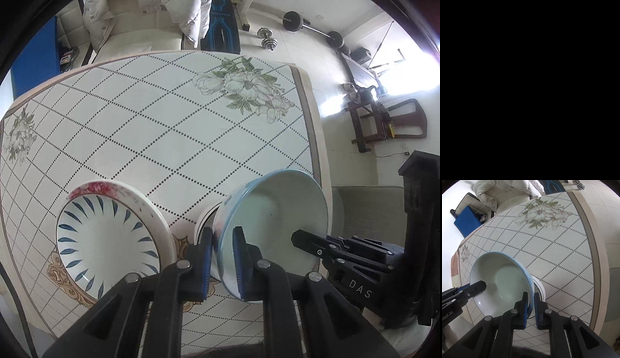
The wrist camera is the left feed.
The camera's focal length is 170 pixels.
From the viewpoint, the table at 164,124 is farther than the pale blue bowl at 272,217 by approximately 6.4 centimeters.
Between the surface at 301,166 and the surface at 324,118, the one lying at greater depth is the surface at 324,118.
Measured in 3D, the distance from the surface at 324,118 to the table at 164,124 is 149.5 centimeters.
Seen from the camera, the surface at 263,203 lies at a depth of 16.9 centimeters.
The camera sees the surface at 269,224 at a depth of 17.3 centimeters.
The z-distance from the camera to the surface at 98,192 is 17.7 centimeters.
